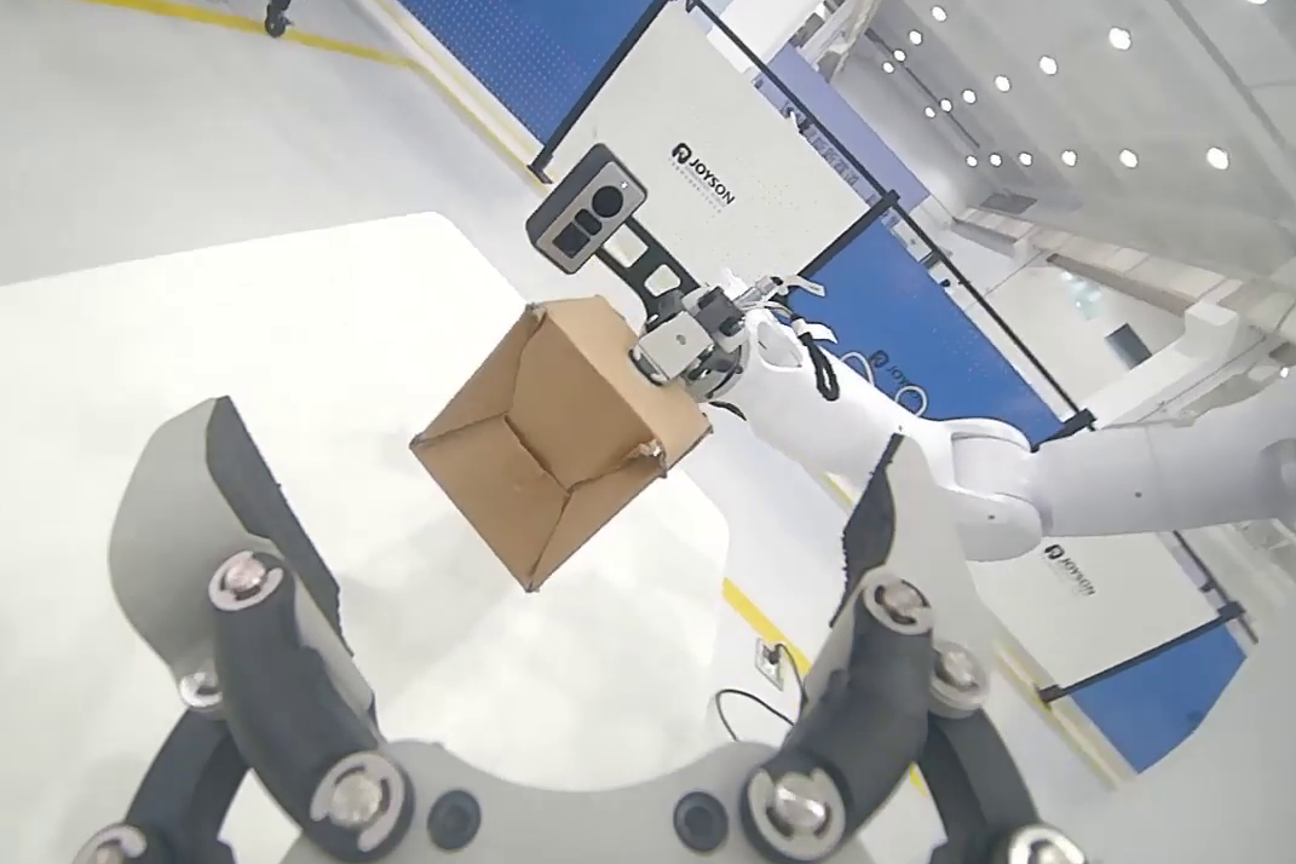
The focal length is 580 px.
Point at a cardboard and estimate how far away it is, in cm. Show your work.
Location: (557, 431)
Edges: (488, 357), (623, 508)
Size in the image = √((623 - 488)² + (508 - 357)²) = 203 px
True size ≈ 7.5 cm
Depth = focal length · true size / size in the image = 580 · 7.5 / 203 = 21.4 cm
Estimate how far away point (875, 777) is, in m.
0.061
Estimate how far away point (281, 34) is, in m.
2.143
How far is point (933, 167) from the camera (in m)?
6.291
